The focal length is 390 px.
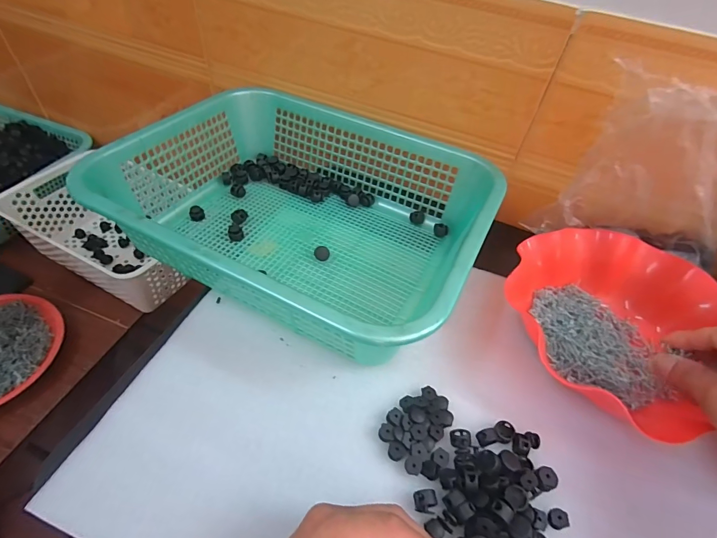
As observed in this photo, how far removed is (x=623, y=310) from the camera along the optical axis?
43.1 centimetres

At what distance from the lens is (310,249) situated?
1.511 feet

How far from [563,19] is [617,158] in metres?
0.15

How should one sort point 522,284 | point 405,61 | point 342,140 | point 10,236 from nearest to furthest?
point 522,284
point 405,61
point 342,140
point 10,236

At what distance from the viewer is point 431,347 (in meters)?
0.39

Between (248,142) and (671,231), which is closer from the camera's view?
(671,231)

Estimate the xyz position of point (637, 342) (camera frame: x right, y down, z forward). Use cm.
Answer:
(29.2, 7.7, 40.6)

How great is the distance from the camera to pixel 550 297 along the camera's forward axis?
1.371 feet

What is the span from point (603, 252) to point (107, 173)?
53.3cm

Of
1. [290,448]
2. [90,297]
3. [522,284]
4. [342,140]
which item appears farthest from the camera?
[90,297]

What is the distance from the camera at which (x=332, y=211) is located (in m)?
0.51

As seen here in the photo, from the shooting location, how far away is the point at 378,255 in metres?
0.47

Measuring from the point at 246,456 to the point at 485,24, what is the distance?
46.4cm

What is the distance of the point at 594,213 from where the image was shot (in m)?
0.44

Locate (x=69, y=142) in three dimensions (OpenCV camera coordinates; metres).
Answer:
(-0.627, -0.274, 0.841)

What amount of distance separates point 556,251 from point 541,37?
218 millimetres

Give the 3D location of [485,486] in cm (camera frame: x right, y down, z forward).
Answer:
(9.8, 16.7, 29.8)

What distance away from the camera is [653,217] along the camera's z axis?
445mm

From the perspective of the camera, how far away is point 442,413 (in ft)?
1.11

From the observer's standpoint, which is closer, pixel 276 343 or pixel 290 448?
pixel 290 448

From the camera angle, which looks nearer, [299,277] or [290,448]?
[290,448]

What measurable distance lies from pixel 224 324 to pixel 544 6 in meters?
0.43

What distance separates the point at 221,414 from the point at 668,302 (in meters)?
0.47
